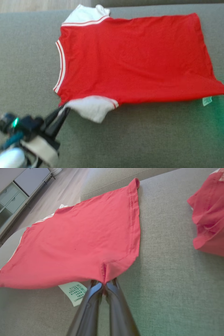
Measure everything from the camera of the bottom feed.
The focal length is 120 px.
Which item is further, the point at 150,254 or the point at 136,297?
the point at 150,254

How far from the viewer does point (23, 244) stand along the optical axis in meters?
0.35

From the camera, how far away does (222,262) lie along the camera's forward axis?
12.9 cm

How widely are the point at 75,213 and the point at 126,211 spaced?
6.64 inches

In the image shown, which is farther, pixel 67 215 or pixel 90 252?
pixel 67 215

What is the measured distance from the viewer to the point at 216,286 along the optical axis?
0.12 meters

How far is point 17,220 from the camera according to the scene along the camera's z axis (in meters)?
1.93

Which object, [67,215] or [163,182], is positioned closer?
[163,182]

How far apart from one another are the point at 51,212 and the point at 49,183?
1594 mm

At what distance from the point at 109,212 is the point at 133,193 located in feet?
0.20

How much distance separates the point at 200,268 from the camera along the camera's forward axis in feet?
0.44

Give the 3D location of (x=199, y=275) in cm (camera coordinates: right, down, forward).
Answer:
(9.6, 2.6, 13.0)

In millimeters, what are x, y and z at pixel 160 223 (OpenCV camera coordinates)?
(76, -45, 189)

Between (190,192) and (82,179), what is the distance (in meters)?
1.90

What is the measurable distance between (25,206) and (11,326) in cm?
249.4

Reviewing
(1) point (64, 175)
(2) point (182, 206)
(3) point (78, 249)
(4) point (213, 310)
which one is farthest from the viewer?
(1) point (64, 175)

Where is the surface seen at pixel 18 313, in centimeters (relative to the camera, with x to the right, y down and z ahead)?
(-19.2, 12.6, 20.6)

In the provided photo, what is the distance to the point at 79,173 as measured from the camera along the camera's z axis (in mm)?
1981

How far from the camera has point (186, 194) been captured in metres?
0.21

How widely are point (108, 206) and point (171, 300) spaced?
0.745ft

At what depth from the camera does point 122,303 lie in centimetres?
6.4

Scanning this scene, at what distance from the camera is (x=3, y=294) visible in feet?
0.86

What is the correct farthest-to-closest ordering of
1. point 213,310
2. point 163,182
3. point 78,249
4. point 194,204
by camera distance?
point 163,182
point 78,249
point 194,204
point 213,310
